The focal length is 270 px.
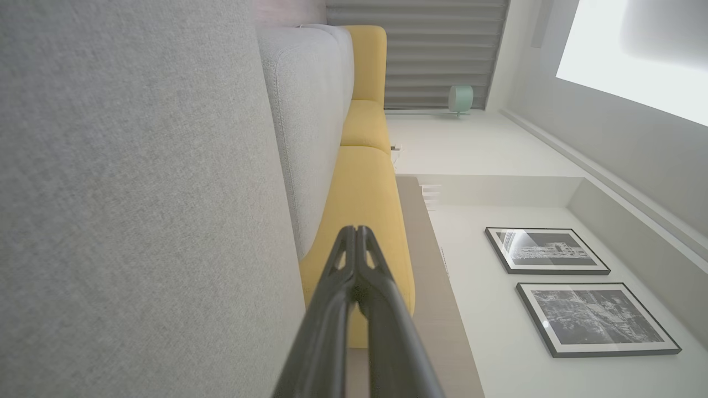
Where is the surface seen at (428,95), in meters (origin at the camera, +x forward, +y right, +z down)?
(3.635, 1.007, -1.554)

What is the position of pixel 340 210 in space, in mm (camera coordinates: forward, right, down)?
(1091, -54, -1)

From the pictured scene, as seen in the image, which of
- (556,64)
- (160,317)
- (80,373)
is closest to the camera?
(80,373)

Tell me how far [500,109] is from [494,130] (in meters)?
0.953

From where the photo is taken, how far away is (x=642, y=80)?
1804 mm

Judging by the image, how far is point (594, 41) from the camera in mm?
2225

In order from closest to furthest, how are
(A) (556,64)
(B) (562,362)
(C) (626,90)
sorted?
(B) (562,362)
(C) (626,90)
(A) (556,64)

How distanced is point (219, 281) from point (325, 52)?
956 mm

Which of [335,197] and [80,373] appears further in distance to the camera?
[335,197]

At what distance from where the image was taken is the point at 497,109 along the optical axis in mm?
3661

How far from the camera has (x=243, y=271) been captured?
0.266 m

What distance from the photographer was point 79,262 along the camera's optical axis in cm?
11.6

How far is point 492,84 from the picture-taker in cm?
349.7

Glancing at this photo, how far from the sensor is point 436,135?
2809mm

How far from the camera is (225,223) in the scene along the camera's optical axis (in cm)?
23.3

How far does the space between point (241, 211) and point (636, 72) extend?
287.4 cm

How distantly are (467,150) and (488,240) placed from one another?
0.983 metres

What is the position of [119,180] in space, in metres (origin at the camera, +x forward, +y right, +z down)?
(0.134, -0.120, -0.015)

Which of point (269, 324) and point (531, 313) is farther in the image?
point (531, 313)

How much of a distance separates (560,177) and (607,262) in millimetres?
714

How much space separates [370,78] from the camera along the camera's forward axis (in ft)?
8.738

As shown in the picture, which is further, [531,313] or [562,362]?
[531,313]

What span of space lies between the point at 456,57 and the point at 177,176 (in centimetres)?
399.5
